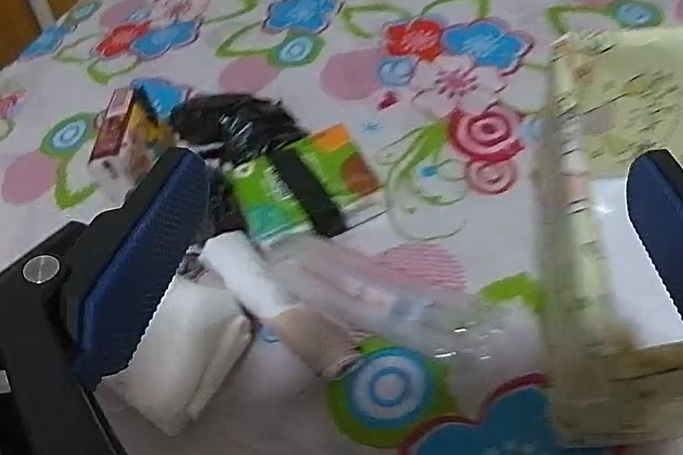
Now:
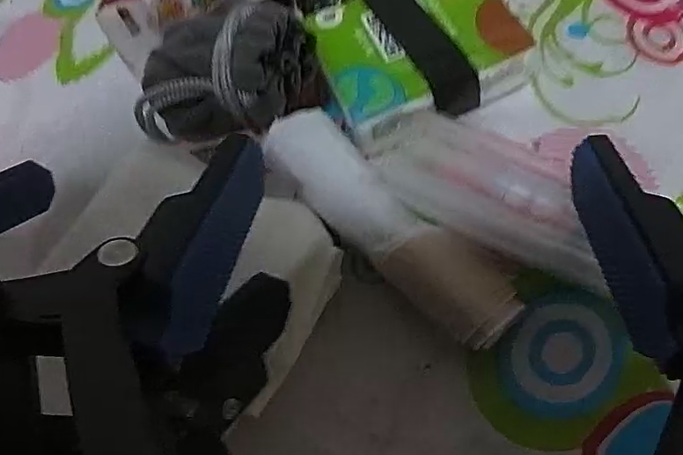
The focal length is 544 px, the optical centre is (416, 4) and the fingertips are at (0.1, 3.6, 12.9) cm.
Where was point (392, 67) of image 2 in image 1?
[283, 204]
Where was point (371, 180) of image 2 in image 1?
[266, 275]
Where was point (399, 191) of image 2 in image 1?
[284, 283]
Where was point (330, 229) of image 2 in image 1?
[241, 305]
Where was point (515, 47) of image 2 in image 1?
[367, 189]
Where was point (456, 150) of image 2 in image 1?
[321, 259]
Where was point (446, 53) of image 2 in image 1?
[318, 194]
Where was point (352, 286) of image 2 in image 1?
[258, 343]
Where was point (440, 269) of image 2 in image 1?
[305, 330]
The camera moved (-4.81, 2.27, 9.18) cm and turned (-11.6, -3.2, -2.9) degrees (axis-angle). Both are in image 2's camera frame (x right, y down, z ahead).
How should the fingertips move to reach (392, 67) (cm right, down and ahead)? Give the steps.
Match in image 1: (283, 204)
Lens distortion: too large to triangulate
Depth by eye: about 18.2 cm
Right of the camera = (x - centre x) * depth / focal length = (392 - 416) * 18.2 / 544 = -0.8 cm
Down from the camera = (y - centre y) * depth / focal length = (67 - 4) * 18.2 / 544 = 2.1 cm
From the fingertips = (right, down, depth) - fingertips = (-0.8, 2.1, 18.2) - (0.1, 3.6, 12.9) = (-0.9, -1.5, 5.3) cm
Would closing now pinch that exact spot? no
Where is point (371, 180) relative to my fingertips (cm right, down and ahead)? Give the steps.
Match in image 1: (266, 275)
Lens distortion: too large to triangulate
Depth by eye: about 15.4 cm
Right of the camera: about -1.3 cm
Down from the camera: about 5.2 cm
From the fingertips = (right, down, depth) - fingertips = (-1.3, 5.2, 15.4) - (0.1, 3.6, 12.9) = (-1.4, 1.6, 2.5) cm
Would closing now pinch that exact spot? no
